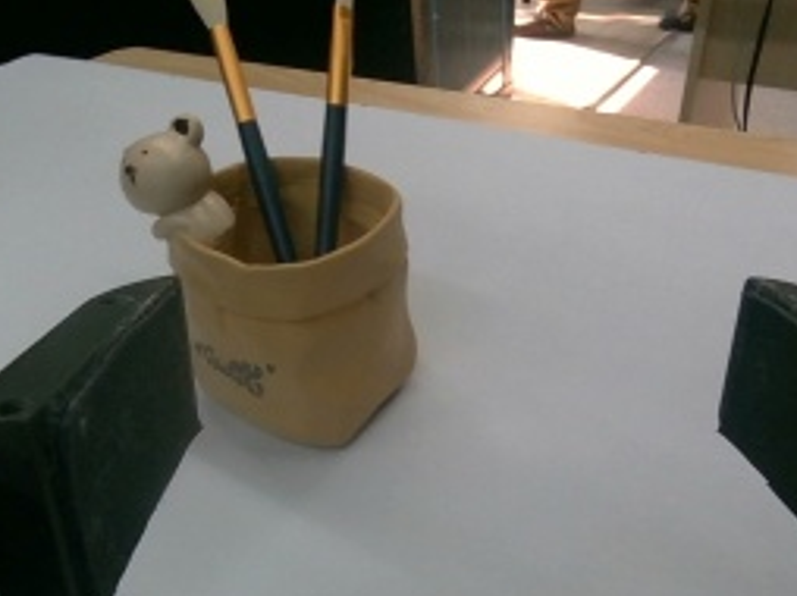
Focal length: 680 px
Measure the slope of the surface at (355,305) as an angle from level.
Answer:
about 84 degrees
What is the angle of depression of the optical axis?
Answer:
about 35 degrees
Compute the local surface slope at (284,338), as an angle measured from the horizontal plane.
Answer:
about 90 degrees
